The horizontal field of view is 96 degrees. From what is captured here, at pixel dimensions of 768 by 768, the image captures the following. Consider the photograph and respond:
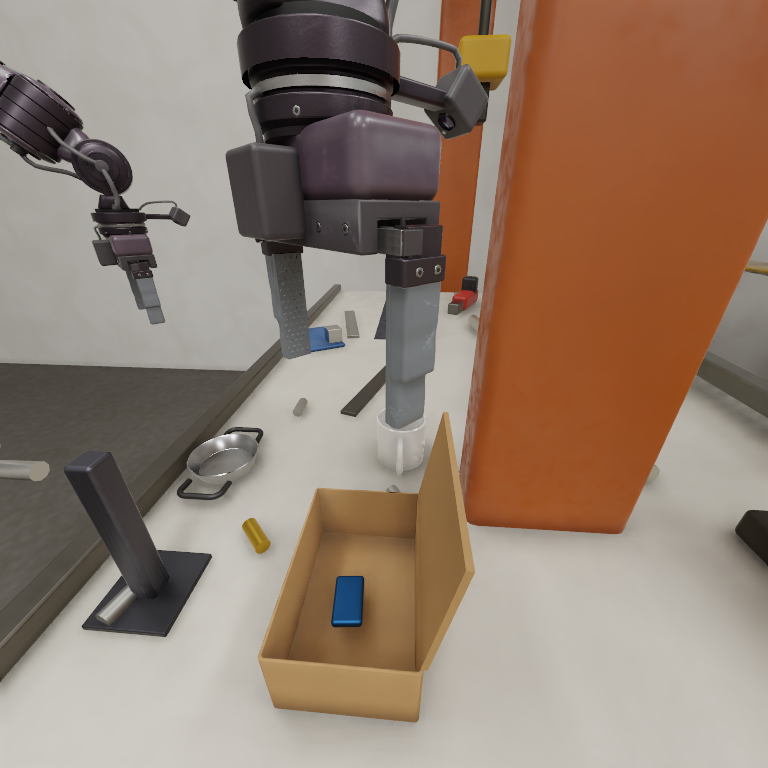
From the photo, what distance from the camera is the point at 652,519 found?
0.525m

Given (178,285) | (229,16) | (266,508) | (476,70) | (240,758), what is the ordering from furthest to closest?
(178,285), (229,16), (476,70), (266,508), (240,758)

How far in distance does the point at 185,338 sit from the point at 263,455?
285.4cm

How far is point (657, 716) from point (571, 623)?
0.299 feet

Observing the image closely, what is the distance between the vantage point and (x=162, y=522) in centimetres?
52.2

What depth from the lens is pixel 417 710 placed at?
0.306m

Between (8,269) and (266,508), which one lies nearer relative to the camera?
(266,508)

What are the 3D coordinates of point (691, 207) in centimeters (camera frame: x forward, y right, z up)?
(30.9, 27.8, 16.0)

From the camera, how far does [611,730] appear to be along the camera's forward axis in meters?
0.314

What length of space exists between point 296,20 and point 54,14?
11.479 ft

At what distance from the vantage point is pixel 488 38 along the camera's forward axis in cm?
118.8

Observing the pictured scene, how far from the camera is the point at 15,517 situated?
5.408 ft

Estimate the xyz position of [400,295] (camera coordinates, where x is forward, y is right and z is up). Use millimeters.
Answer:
(143, 7, 37)

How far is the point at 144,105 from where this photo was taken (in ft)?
7.405

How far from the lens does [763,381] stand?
751 mm

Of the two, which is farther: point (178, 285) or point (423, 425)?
point (178, 285)

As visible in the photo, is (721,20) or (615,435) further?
(615,435)

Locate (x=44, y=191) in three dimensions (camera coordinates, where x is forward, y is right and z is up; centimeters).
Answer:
(254.9, -253.1, 143.5)

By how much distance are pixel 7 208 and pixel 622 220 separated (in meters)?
4.056

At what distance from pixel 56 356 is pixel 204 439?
3.729 meters

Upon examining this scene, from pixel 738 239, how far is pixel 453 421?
527mm

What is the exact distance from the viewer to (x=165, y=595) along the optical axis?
41.6 cm

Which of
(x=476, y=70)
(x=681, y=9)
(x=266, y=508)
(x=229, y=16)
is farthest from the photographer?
(x=229, y=16)
